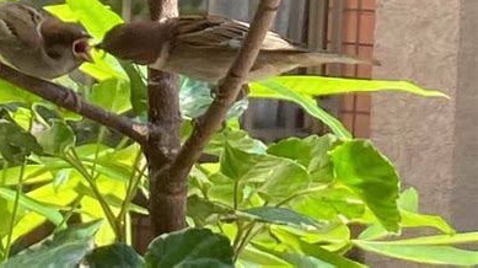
In camera coordinates, the sunlit leaf at pixel (345, 85) has a depth of 88.2cm.
The sunlit leaf at pixel (345, 85) and point (166, 111) sit about 13.9cm from each other.
Looking through the camera, point (310, 148) is about 82.6cm away.
The Euclidean distance from point (336, 166) to point (1, 193) measures 16.1cm.
